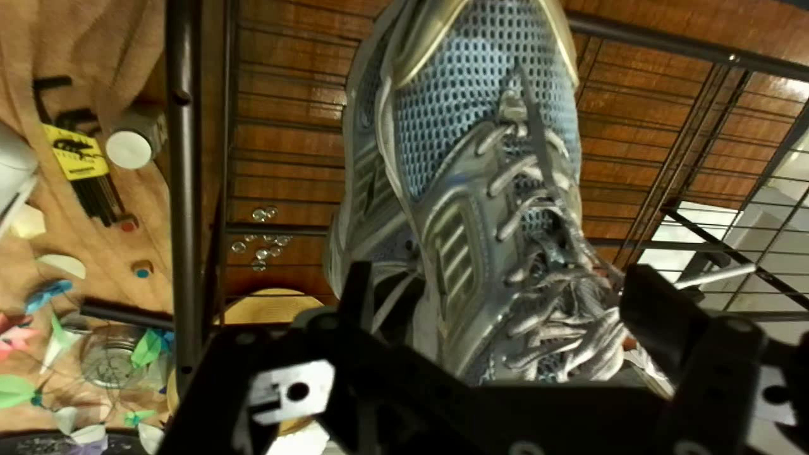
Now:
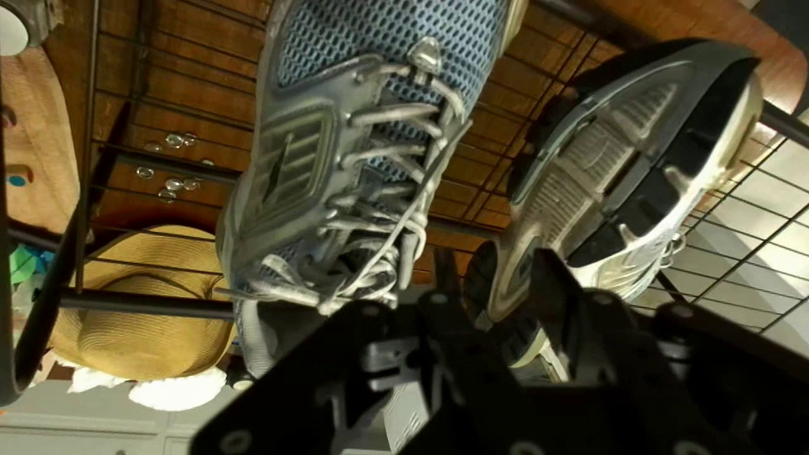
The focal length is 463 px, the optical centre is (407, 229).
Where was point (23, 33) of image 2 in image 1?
[147, 148]
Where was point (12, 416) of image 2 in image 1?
out of view
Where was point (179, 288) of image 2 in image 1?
hidden
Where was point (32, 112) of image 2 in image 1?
[151, 214]
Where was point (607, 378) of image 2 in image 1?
on the gripper
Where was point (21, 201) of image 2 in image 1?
[145, 291]
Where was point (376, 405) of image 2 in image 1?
on the gripper
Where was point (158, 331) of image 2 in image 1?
hidden
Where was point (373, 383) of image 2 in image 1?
on the gripper
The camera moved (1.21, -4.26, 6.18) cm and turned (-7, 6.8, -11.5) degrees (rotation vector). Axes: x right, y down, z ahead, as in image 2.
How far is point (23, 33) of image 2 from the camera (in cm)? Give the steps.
Match in image 1: (147, 148)
Lens distortion: small
Without the rotation = (147, 148) rotated by (7, -6.8, 11.5) degrees = (88, 17)
Parallax in x = 88 - 23 = 65 px
Pixels from centre = 88 - 407 = -319 px
Depth = (focal length * move right - pixels from centre * move ahead) / parallax = (463 * 1.21 - (-319) * 6.18) / 65 = (560.23 - (-1971.42)) / 65 = 2531.65 / 65 = 38.9 cm
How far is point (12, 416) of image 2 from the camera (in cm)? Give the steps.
Match in image 1: out of view, so can't triangulate
Estimated depth: about 149.8 cm
